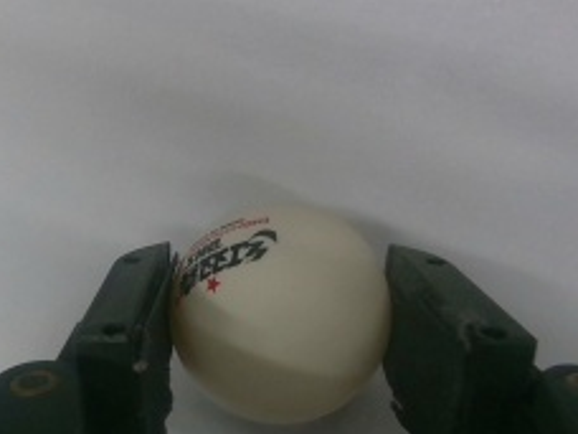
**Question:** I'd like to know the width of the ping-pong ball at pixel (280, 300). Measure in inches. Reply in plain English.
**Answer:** The span of the ping-pong ball at pixel (280, 300) from edge to edge is 1.3 inches.

